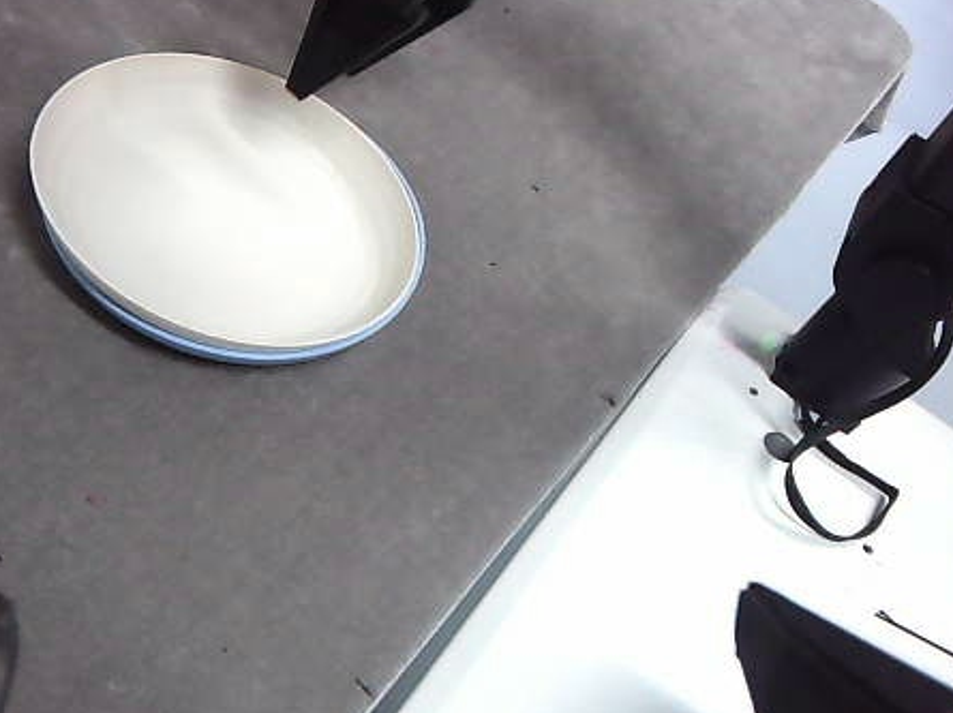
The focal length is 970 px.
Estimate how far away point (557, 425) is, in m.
0.518
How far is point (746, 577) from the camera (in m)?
0.489
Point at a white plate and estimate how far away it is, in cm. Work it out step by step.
Location: (223, 210)
Edges: (42, 116), (402, 305)
Size in the image = √((402 − 42)² + (305 − 116)²) = 407 px
Actual size ≈ 20.7 cm
Depth = focal length × actual size / size in the image = 970 × 20.7 / 407 = 49.3 cm
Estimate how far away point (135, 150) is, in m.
0.529
